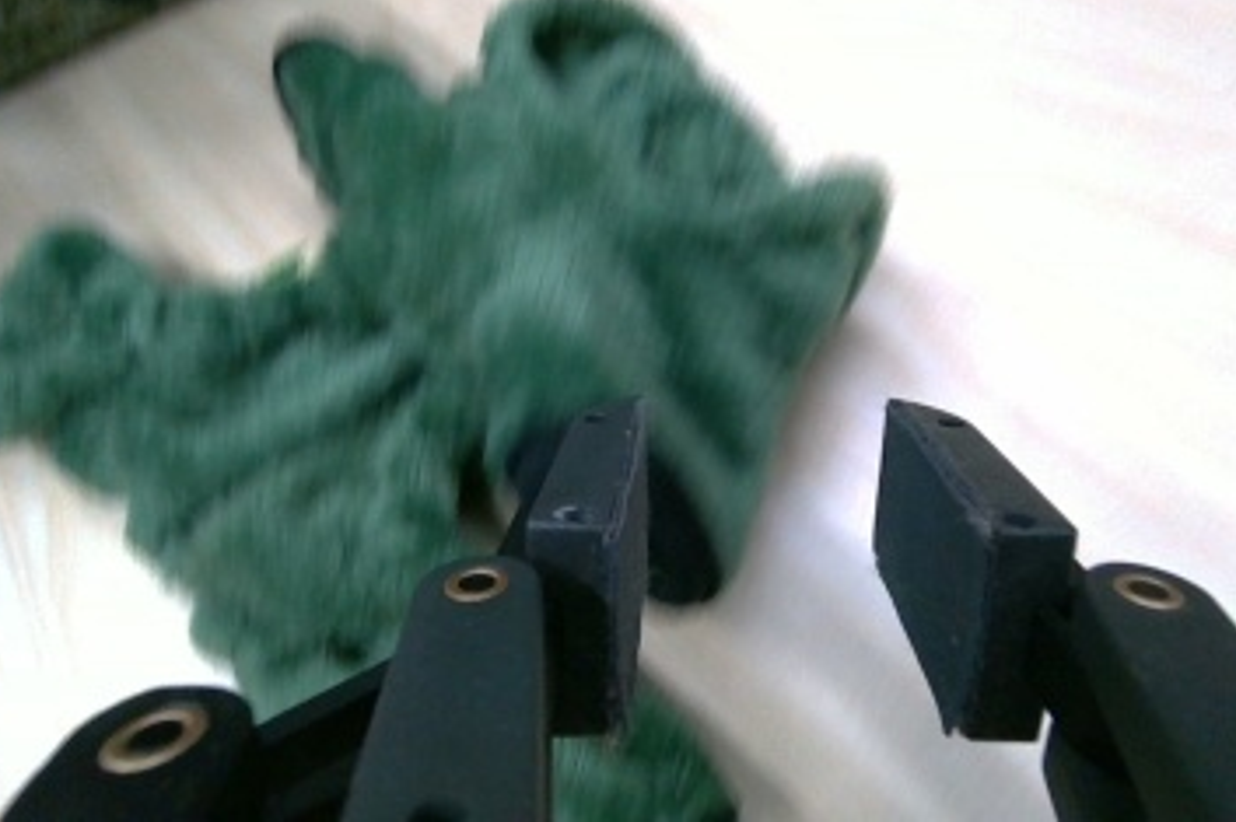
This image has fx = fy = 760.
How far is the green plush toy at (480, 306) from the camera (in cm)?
16.7
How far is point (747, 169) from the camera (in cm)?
17.4
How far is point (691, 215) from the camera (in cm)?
16.3
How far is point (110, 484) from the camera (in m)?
0.18
